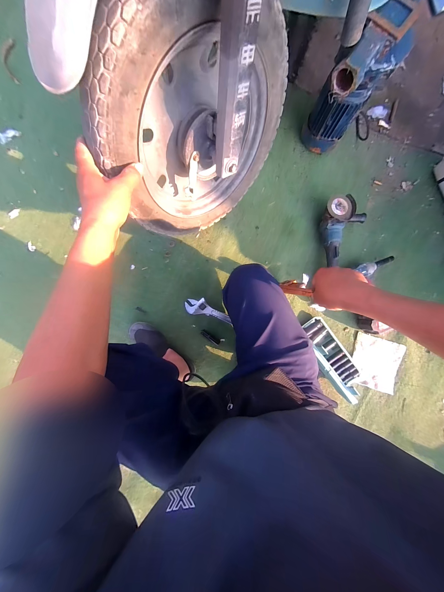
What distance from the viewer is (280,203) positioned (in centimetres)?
78.2

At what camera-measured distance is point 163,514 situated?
0.603 ft

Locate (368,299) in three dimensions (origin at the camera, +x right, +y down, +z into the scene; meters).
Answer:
(0.239, 0.005, 0.335)

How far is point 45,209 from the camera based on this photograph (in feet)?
2.45

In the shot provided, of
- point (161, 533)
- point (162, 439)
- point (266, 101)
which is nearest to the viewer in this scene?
point (161, 533)

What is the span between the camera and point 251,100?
44.6 centimetres

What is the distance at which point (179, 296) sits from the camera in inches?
29.82

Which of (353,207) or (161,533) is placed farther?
(353,207)

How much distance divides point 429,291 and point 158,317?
106.2 cm

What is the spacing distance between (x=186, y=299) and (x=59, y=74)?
0.58 meters

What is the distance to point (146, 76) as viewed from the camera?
276 mm

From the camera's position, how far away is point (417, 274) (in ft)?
2.69

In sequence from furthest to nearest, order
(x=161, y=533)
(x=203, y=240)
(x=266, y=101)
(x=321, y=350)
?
(x=203, y=240)
(x=321, y=350)
(x=266, y=101)
(x=161, y=533)

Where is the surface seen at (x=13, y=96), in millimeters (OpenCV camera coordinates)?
(-735, -704, 723)

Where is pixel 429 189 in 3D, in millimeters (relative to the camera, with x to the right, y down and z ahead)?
(814, -420, 806)

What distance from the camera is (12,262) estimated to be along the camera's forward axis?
759 millimetres

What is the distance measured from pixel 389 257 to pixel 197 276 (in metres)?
0.73

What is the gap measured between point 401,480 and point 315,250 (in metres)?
0.73

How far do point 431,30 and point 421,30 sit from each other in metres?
0.04

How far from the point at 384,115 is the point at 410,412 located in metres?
1.18

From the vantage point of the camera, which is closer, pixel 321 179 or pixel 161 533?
pixel 161 533

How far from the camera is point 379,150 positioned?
32.29 inches
